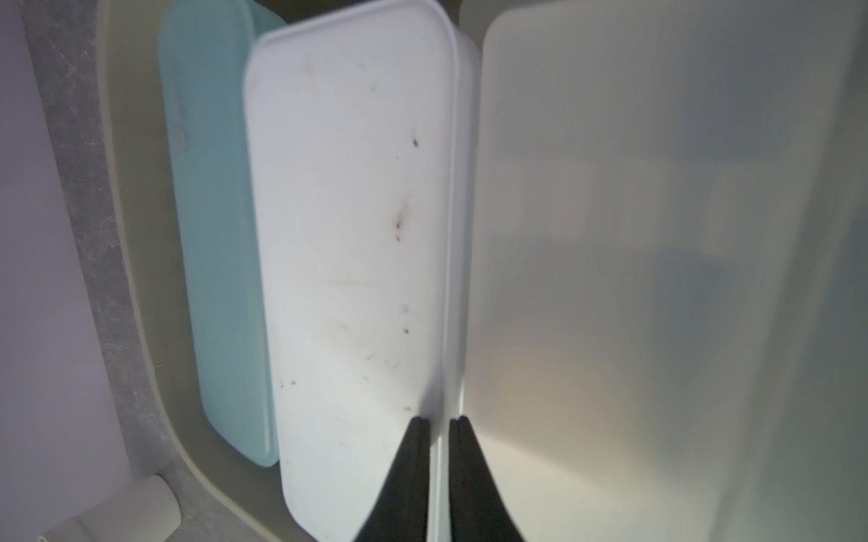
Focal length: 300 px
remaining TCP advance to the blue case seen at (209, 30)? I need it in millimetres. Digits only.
74
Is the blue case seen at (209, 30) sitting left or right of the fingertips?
left
